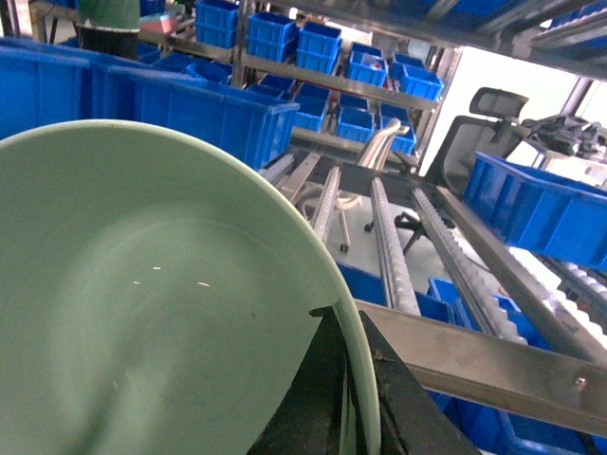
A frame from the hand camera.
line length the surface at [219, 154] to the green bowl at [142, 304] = 7cm
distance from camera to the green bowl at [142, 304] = 12cm
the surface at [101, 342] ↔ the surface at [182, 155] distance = 7cm
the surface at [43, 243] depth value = 11cm
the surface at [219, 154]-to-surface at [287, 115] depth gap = 100cm
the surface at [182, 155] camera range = 8cm
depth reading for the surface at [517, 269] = 72cm
